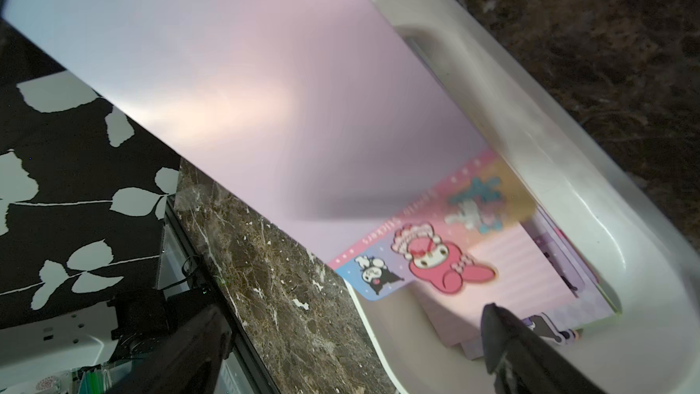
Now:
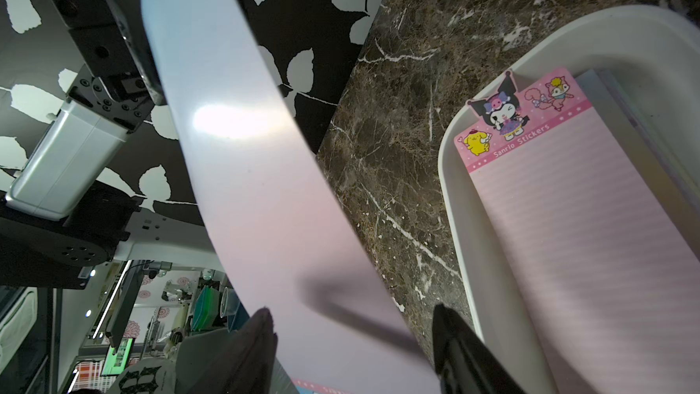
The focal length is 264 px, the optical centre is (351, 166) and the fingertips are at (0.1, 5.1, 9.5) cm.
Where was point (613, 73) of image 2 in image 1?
[415, 40]
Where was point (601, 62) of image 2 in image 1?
[406, 31]
